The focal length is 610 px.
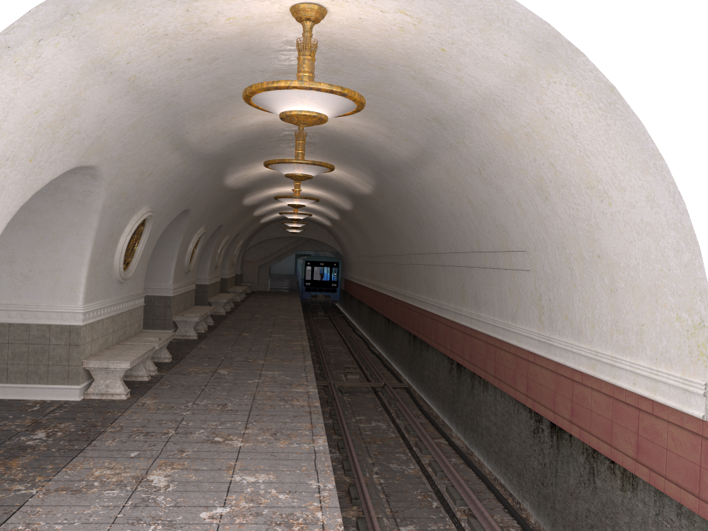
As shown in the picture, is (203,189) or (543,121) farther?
(203,189)

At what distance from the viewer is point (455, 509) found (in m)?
7.51

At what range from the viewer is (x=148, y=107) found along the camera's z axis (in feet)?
20.8

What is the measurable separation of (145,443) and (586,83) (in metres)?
5.27

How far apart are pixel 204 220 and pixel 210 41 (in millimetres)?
9932

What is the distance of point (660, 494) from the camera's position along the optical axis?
4.91 metres

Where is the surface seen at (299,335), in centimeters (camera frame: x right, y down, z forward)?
(-138, 178, 1554)

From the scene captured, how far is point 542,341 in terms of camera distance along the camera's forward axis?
23.0 feet

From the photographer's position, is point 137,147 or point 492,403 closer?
point 137,147

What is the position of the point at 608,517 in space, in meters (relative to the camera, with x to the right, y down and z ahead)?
(2.36, 2.34, 5.68)

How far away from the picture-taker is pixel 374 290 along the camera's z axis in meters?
21.5

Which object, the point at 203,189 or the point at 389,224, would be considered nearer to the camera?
the point at 203,189

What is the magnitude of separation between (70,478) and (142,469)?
59 centimetres

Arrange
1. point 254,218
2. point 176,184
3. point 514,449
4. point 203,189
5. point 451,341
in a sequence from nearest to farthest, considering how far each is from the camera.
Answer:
point 514,449, point 176,184, point 451,341, point 203,189, point 254,218

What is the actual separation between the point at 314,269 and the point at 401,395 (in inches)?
811

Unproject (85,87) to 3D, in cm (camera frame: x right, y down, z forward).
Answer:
(-220, -146, 503)

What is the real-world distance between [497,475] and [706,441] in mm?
4748

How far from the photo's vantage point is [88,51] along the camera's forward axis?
4.56 m

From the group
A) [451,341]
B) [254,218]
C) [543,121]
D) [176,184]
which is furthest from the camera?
[254,218]

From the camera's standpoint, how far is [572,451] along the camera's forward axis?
6435mm

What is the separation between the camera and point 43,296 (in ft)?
25.9

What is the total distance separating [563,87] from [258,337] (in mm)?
11486

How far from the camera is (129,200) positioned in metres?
8.46
